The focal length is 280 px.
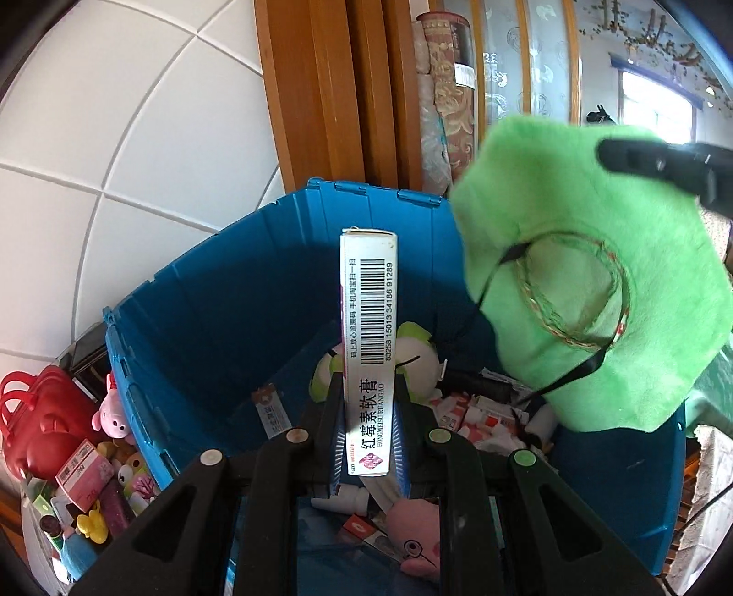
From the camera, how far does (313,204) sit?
0.45 m

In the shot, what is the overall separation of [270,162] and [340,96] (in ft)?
0.81

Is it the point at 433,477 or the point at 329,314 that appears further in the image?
the point at 329,314

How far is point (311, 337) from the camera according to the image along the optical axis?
0.56 metres

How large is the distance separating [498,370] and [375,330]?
37.2 cm

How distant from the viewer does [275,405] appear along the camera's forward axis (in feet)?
1.41

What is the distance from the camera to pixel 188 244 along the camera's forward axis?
56.2 centimetres

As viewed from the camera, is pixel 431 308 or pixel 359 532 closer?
pixel 359 532

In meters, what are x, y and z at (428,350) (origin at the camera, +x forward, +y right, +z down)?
(0.344, 0.079, 0.049)

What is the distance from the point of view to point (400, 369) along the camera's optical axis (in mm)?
312

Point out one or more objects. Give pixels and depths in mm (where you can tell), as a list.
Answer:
- pink plush (417, 546): 204 mm
- green-white plush (412, 362): 322 mm
- blue bin (193, 312): 348 mm
- green plush (596, 284)
- long white ointment box (369, 321): 91 mm
- pink toy (110, 413)

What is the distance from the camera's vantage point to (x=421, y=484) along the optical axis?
0.07 metres

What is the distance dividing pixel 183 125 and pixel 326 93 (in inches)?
13.32

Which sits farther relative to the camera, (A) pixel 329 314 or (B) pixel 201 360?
(A) pixel 329 314

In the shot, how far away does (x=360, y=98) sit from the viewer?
0.58 meters

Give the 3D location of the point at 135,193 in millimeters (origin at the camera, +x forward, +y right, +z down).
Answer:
(412, -489, -250)

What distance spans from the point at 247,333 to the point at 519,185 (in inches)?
16.92

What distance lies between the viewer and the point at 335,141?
60.0 centimetres
